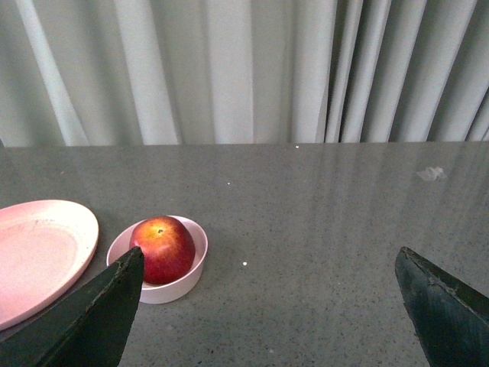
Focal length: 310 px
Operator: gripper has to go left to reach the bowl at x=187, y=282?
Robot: yes
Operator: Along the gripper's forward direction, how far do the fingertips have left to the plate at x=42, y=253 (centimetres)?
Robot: 24.2 centimetres
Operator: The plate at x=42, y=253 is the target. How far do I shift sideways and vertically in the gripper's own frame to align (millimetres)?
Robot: 292 millimetres left, 222 millimetres down
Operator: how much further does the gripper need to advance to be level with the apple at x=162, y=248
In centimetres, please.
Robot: 18.6 centimetres
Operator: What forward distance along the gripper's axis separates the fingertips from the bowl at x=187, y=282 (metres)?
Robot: 0.176 metres
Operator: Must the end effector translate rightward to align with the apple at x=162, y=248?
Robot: no
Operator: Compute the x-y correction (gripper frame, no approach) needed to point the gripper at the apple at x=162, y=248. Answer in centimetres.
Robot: 10.1 centimetres left, 16.1 centimetres down
